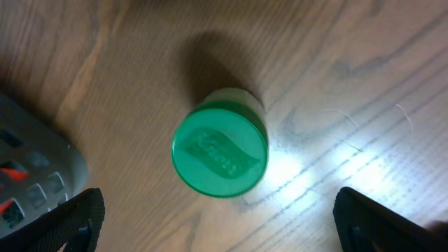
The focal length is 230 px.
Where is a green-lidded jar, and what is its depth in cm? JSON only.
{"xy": [220, 148], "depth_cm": 14.9}
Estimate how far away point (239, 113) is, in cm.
14.1
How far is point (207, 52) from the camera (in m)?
0.211
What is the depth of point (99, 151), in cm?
26.6
